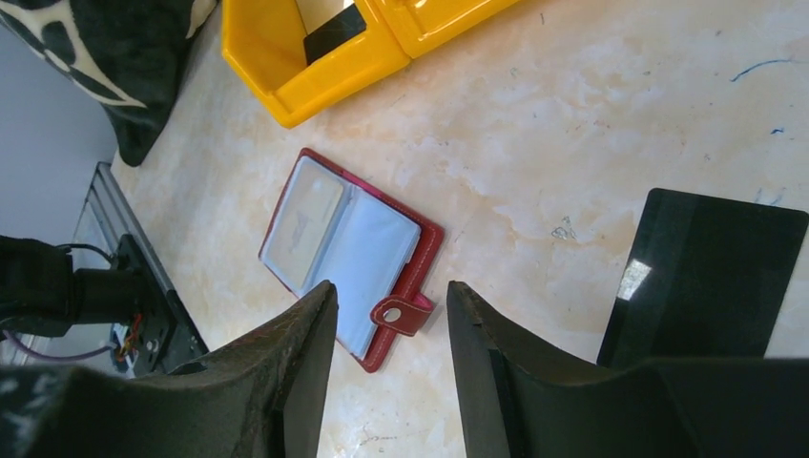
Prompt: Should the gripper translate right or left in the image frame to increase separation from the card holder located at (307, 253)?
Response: right

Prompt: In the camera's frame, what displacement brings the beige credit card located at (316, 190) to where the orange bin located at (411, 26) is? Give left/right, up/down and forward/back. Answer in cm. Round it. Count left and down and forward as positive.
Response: (-7, -8, -8)

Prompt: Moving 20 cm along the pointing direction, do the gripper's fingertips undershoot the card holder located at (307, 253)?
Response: No

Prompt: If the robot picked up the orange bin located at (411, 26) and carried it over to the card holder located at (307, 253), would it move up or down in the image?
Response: down

